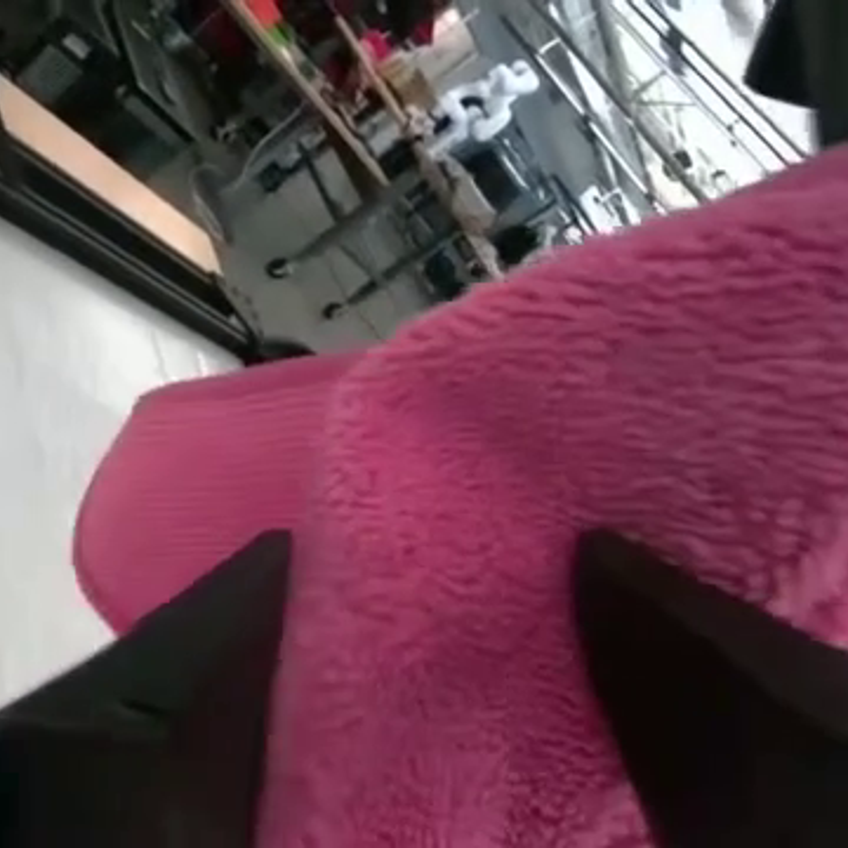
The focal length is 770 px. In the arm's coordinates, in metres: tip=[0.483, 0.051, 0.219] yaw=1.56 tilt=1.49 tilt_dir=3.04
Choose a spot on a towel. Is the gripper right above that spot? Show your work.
Towel: at (429, 639)
Where the gripper would land: (436, 555)
Gap right in the picture ≈ 0.002 m
Gap up in the picture ≈ -0.013 m
Picture right, in the arm's axes = (cos(yaw), sin(yaw)) = (cos(1.56), sin(1.56)) = (0.011, 1.000)
Picture up, in the arm's axes = (-sin(yaw), cos(yaw)) = (-1.000, 0.011)
Move = gap right × picture right + gap up × picture up = 0.002 × (0.011, 1.000) + (-0.013) × (-1.000, 0.011) = (0.013, 0.002) m
Target = tip + move = (0.483, 0.051) + (0.013, 0.002) = (0.496, 0.053) m
Distance to move = √(0.013² + 0.002²) = 0.013 m
Lined up (within 0.02 m)? 0.013 < 0.02, so yes
